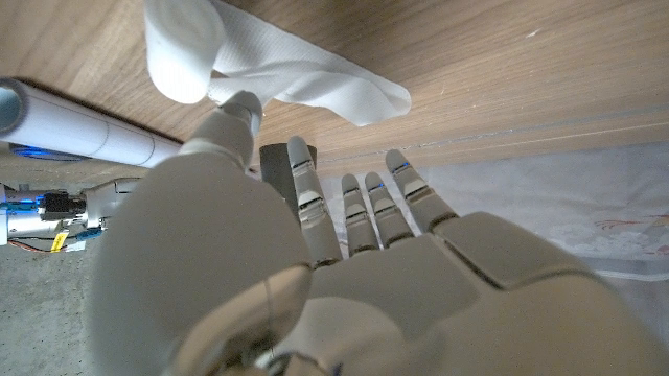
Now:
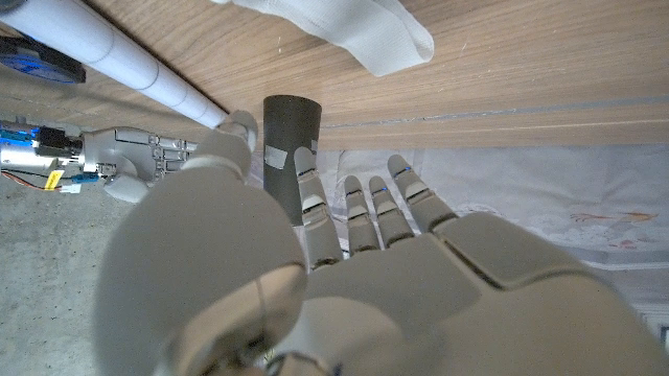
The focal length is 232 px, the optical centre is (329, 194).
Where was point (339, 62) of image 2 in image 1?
[322, 116]
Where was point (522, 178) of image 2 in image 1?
[534, 188]
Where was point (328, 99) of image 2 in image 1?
[321, 142]
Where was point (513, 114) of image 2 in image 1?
[511, 133]
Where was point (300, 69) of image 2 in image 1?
[287, 124]
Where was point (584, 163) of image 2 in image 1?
[600, 166]
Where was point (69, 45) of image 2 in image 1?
[67, 145]
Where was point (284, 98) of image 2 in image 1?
[278, 146]
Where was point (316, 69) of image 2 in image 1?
[302, 123]
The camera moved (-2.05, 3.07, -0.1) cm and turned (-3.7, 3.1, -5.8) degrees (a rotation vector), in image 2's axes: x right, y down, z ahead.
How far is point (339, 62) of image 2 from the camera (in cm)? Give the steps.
In image 1: (322, 116)
Lens distortion: small, but non-square pixels can throw off triangulation
Depth by eye ≈ 22.4 cm
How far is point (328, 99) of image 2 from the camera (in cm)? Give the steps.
In image 1: (321, 142)
Lens distortion: small, but non-square pixels can throw off triangulation
Depth by eye ≈ 32.4 cm
